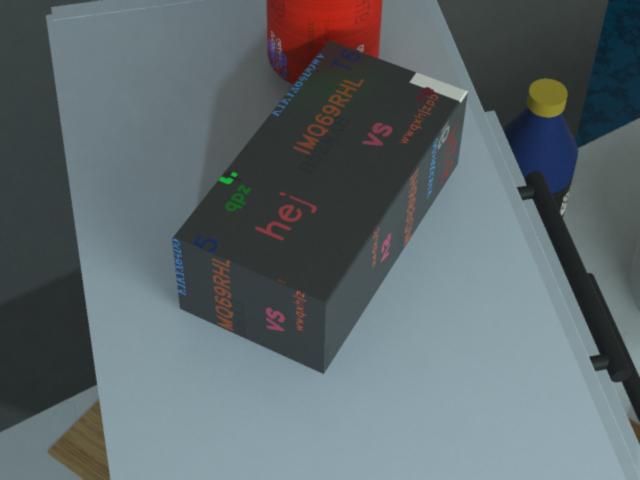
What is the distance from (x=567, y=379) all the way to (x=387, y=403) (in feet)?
0.267

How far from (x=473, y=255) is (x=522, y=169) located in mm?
442

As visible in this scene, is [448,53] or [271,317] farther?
[448,53]

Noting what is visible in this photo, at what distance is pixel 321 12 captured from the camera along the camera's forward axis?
0.646 metres

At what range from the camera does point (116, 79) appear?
69.9 centimetres

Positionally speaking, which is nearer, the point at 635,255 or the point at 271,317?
the point at 271,317

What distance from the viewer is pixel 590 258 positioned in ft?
3.904

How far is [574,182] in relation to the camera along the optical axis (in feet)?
4.096

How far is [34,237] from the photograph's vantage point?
1.333 metres

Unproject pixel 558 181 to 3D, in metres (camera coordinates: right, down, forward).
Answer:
(0.193, -0.047, 1.062)

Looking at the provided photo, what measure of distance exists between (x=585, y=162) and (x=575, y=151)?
0.674 feet

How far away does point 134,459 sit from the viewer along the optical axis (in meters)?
0.553

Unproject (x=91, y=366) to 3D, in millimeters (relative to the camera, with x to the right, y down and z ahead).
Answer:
(-269, 149, 1542)

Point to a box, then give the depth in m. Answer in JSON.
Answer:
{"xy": [320, 204], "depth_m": 0.576}

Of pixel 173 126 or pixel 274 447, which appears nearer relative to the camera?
pixel 274 447

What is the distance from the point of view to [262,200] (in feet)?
1.893

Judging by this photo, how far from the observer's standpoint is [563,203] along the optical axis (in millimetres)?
1096

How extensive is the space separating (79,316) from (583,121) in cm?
110.5
